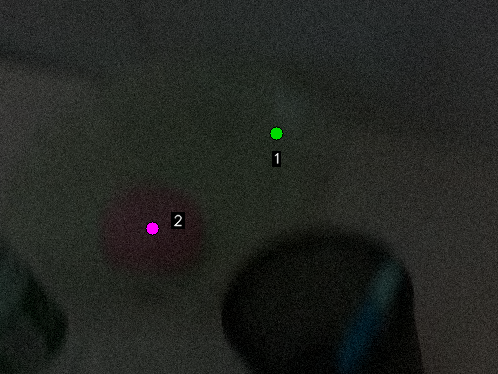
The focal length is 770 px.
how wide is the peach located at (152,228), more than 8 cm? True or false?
false
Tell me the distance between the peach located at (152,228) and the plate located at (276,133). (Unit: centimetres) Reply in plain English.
Between the peach located at (152,228) and the plate located at (276,133), the distance is 11.2 cm.
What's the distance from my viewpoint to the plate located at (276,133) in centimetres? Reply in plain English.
The plate located at (276,133) sits 50.7 cm from the camera.
